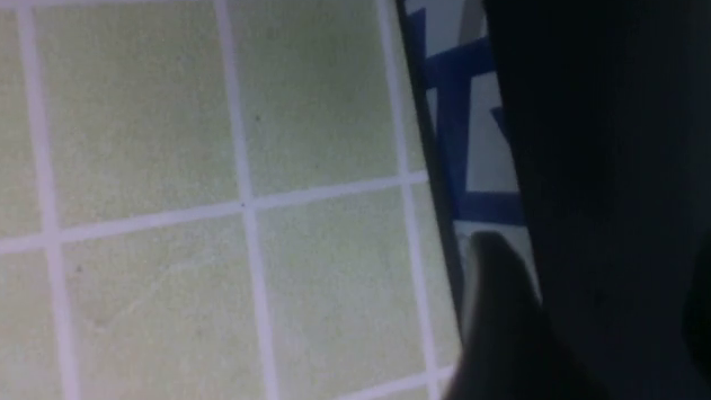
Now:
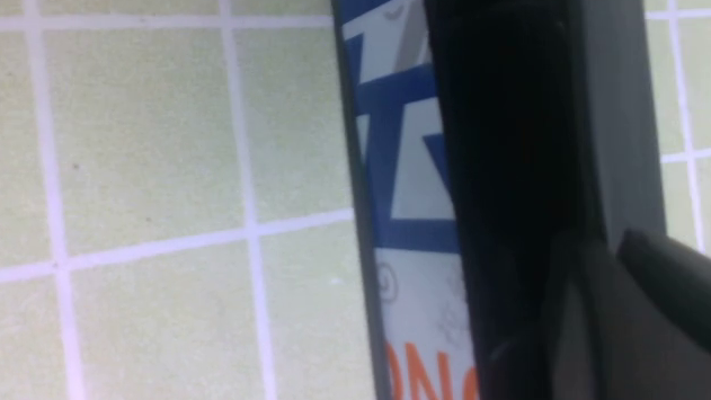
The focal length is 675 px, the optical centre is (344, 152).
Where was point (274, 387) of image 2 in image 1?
[428, 322]
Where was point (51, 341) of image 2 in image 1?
[241, 271]
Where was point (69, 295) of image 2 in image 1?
[254, 231]
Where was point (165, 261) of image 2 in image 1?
[332, 205]
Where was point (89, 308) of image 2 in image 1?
[271, 243]
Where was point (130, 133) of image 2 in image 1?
[300, 89]
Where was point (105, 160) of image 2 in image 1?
[280, 113]
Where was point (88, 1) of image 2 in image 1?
out of view
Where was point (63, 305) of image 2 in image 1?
[250, 240]
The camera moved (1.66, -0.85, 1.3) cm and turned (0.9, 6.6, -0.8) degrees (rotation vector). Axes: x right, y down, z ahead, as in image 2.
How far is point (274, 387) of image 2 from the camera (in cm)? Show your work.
Same point in image 1: (428, 322)
Lens distortion: small
Without the rotation = (428, 322) rotated by (-0.9, -6.6, 0.8) degrees = (348, 333)
Parallax in x = 348 − 274 = 74 px
Pixels from centre = 348 − 344 = 4 px
Depth = (focal length × move right − pixels from centre × move ahead) ÷ parallax = (675 × 1.66 − 4 × 1.3) ÷ 74 = (1120.5 − 5.2) ÷ 74 = 1115.3 ÷ 74 = 15.1 cm
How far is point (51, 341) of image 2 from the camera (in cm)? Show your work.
Same point in image 1: (241, 271)
Lens distortion: small
Without the rotation = (241, 271) rotated by (-0.9, -6.6, 0.8) degrees = (157, 283)
Parallax in x = 157 − 51 = 106 px
Pixels from centre = 157 − 344 = -187 px
Depth = (focal length × move right − pixels from centre × move ahead) ÷ parallax = (675 × 1.66 − (-187) × 1.3) ÷ 106 = (1120.5 − (-243.1)) ÷ 106 = 1363.6 ÷ 106 = 12.9 cm
